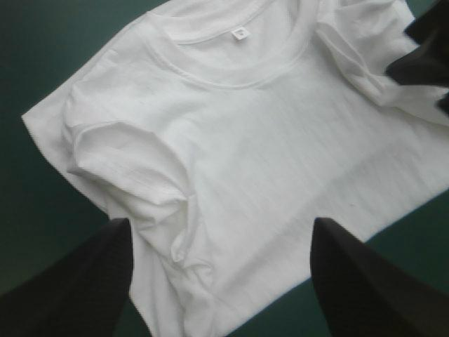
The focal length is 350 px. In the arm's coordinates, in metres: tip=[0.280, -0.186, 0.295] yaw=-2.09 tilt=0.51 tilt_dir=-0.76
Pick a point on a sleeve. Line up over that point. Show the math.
Sleeve: at (127, 161)
Going straight down, the gripper lands at: (196, 214)
Gap right in the image ≈ -0.056 m
Gap up in the image ≈ 0.046 m
Image right, in the arm's axes = (cos(yaw), sin(yaw)) = (cos(-2.09), sin(-2.09)) = (-0.496, -0.868)
Image up, in the arm's axes = (-sin(yaw), cos(yaw)) = (0.868, -0.496)
Move = gap right × image right + gap up × image up = -0.056 × (-0.496, -0.868) + 0.046 × (0.868, -0.496) = (0.068, 0.026) m
Goal = tip + move = (0.280, -0.186) + (0.068, 0.026) = (0.348, -0.160) m
Length of the move = √(0.068² + 0.026²) = 0.073 m
Lined up already (within 0.02 m)? 0.073 ≥ 0.02, so no
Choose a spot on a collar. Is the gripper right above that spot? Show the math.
Collar: at (238, 70)
Going straight down, the gripper lands at: (196, 214)
Gap right in the image ≈ 0.047 m
Gap up in the image ≈ 0.143 m
Image right, in the arm's axes = (cos(yaw), sin(yaw)) = (cos(-2.09), sin(-2.09)) = (-0.496, -0.868)
Image up, in the arm's axes = (-sin(yaw), cos(yaw)) = (0.868, -0.496)
Move = gap right × image right + gap up × image up = 0.047 × (-0.496, -0.868) + 0.143 × (0.868, -0.496) = (0.101, -0.112) m
Goal = tip + move = (0.280, -0.186) + (0.101, -0.112) = (0.381, -0.298) m
Length of the move = √(0.101² + (-0.112)²) = 0.151 m
Lined up (within 0.02 m)? 0.151 ≥ 0.02, so no
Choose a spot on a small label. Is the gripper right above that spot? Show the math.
Small label: at (240, 33)
Going straight down, the gripper lands at: (196, 214)
Gap right in the image ≈ 0.050 m
Gap up in the image ≈ 0.183 m
Image right, in the arm's axes = (cos(yaw), sin(yaw)) = (cos(-2.09), sin(-2.09)) = (-0.496, -0.868)
Image up, in the arm's axes = (-sin(yaw), cos(yaw)) = (0.868, -0.496)
Move = gap right × image right + gap up × image up = 0.050 × (-0.496, -0.868) + 0.183 × (0.868, -0.496) = (0.134, -0.134) m
Goal = tip + move = (0.280, -0.186) + (0.134, -0.134) = (0.414, -0.320) m
Length of the move = √(0.134² + (-0.134)²) = 0.190 m
Lined up (within 0.02 m)? 0.190 ≥ 0.02, so no
